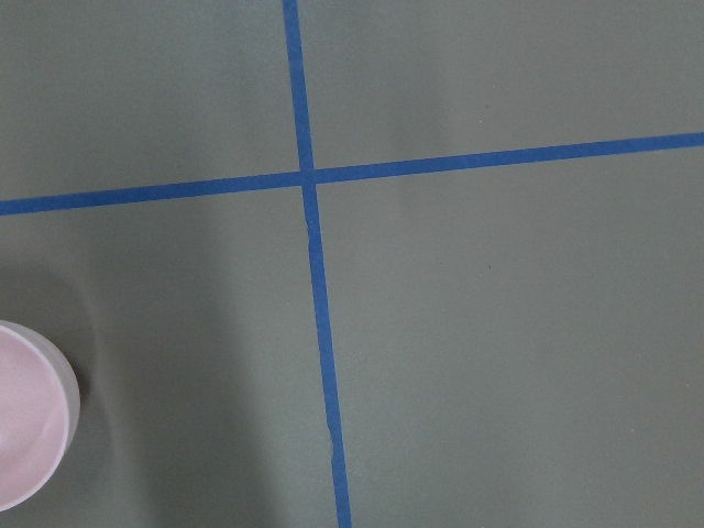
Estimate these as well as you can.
Checking: how far is point (227, 46) from my camera right now? (Unit: cm) roughly 35.3 cm
How far away from the viewer does point (528, 99) sit? (Unit: cm) roughly 37.1 cm
What distance separates point (463, 406) from the camera? (Unit: cm) roughly 38.5 cm
